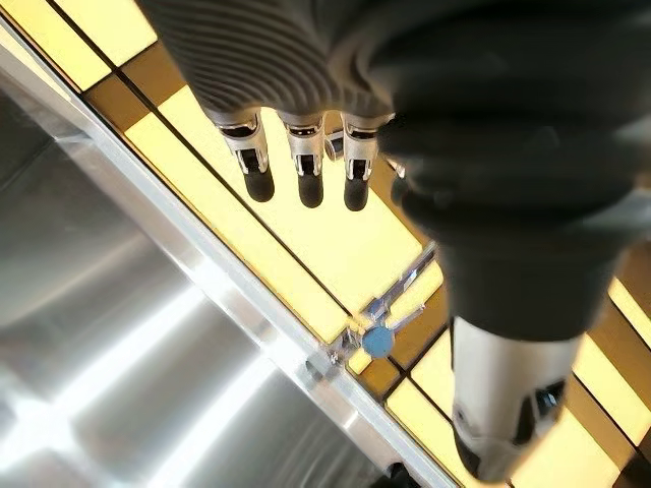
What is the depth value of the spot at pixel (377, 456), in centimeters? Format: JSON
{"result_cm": 46.6}

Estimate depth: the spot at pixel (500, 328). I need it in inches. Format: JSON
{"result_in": 2.6}

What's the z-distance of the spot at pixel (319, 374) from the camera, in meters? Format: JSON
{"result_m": 0.467}

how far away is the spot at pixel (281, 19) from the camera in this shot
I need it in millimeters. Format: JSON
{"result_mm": 56}

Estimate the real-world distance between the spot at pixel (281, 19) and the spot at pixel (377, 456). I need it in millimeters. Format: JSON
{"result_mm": 530}

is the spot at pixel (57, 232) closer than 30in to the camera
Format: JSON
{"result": true}

